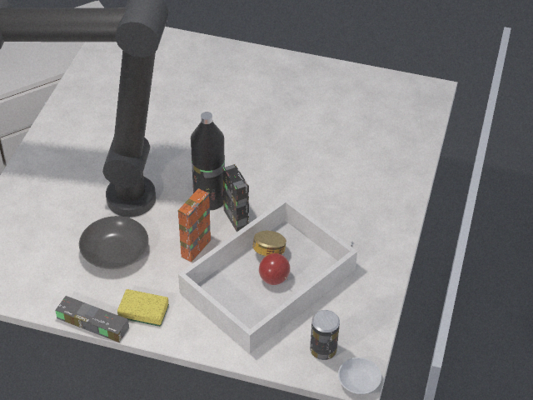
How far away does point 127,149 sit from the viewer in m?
2.782

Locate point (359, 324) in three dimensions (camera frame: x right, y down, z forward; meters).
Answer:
(0.232, 0.311, 2.702)

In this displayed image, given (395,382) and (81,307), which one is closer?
(81,307)

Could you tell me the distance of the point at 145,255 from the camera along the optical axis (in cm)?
284.6

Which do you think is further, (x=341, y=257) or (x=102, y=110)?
(x=102, y=110)

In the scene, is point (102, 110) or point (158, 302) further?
point (102, 110)

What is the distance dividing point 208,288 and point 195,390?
2.855 feet

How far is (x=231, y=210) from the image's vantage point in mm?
2881

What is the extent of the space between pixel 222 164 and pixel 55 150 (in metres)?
0.552

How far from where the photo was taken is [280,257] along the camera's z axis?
2740 mm

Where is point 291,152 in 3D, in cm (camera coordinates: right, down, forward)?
(7.1, -13.5, 311.4)

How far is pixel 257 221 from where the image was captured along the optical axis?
2.832 m

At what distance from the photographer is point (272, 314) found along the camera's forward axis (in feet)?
8.617

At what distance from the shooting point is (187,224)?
8.940 feet

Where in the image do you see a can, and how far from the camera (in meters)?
(269, 242), 2.787 meters

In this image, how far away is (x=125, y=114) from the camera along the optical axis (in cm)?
269.4

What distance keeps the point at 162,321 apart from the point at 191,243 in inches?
8.50

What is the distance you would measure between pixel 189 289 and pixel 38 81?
1.059 meters
